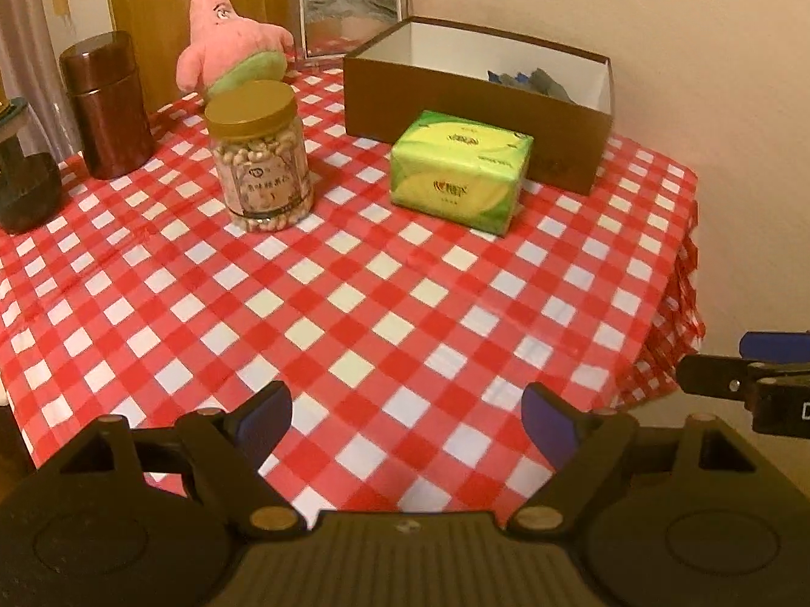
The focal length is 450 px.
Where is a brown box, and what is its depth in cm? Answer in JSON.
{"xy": [386, 99], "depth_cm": 55.0}
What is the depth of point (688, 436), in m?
0.077
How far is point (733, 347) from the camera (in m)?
0.721
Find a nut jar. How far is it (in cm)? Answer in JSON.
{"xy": [252, 120], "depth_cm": 38.0}
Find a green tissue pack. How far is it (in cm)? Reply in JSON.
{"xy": [457, 170], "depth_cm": 43.6}
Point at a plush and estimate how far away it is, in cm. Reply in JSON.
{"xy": [231, 50], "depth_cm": 59.3}
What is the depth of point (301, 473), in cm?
29.6
